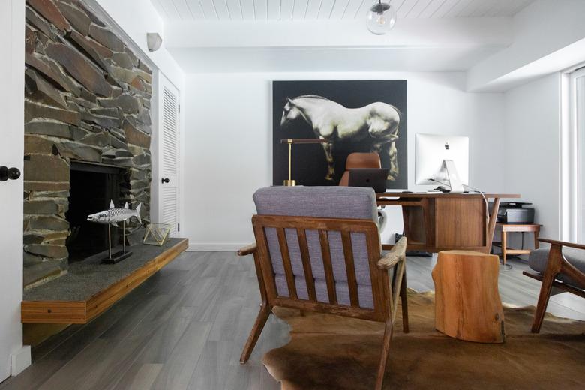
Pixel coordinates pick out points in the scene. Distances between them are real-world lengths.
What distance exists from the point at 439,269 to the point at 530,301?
1.22 metres

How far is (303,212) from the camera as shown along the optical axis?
5.08ft

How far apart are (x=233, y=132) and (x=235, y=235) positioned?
1.48 metres

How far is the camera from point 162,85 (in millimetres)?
3949

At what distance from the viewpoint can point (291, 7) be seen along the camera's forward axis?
148 inches

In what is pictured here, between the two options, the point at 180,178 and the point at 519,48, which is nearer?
the point at 519,48

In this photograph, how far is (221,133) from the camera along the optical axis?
4883 mm

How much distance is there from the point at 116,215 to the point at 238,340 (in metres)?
1.26

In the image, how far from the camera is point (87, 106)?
2.36 m

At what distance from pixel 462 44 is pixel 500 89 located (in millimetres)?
1200

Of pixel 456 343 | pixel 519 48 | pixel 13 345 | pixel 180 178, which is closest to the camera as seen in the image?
pixel 13 345

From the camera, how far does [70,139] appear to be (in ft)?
7.06

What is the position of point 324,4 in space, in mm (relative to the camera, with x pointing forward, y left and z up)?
(3707, -348, 2075)

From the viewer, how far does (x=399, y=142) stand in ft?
15.8

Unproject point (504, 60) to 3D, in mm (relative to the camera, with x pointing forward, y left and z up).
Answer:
(4137, -2581, 1640)

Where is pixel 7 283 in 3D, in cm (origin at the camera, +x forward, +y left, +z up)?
(152, 128, -40)

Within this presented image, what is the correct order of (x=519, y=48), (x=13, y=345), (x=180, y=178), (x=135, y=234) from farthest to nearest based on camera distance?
(x=180, y=178) → (x=519, y=48) → (x=135, y=234) → (x=13, y=345)

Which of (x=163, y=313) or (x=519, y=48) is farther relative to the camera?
(x=519, y=48)

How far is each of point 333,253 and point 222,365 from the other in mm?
768

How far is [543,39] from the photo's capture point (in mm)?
3555

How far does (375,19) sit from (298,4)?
3.99 ft

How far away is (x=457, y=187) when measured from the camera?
283 centimetres

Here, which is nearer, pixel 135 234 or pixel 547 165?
pixel 135 234
